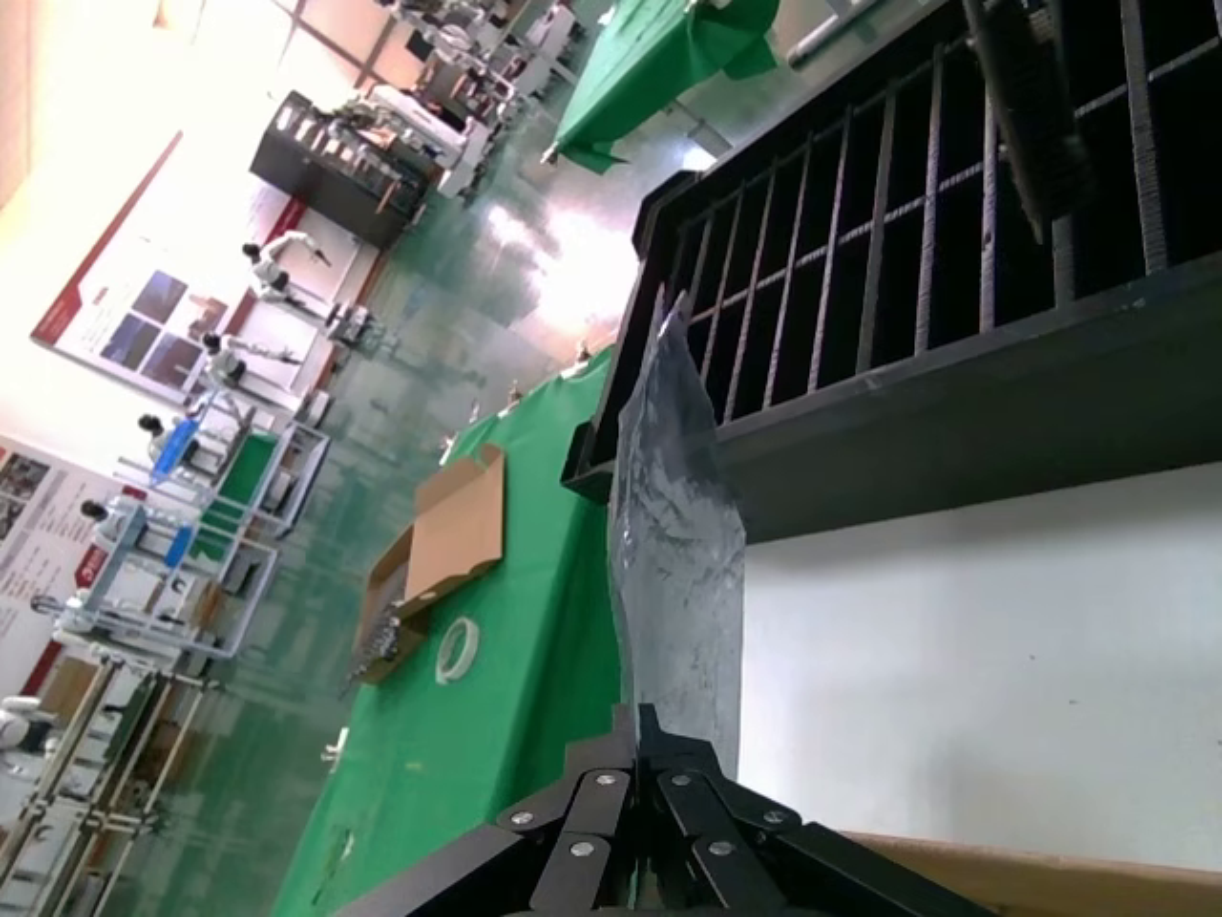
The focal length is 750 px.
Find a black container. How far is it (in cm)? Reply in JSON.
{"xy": [1020, 383], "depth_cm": 37.2}
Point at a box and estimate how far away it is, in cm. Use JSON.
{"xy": [451, 545], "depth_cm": 116.5}
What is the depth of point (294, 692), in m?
4.404
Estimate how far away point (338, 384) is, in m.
7.388
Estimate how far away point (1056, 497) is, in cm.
45.3
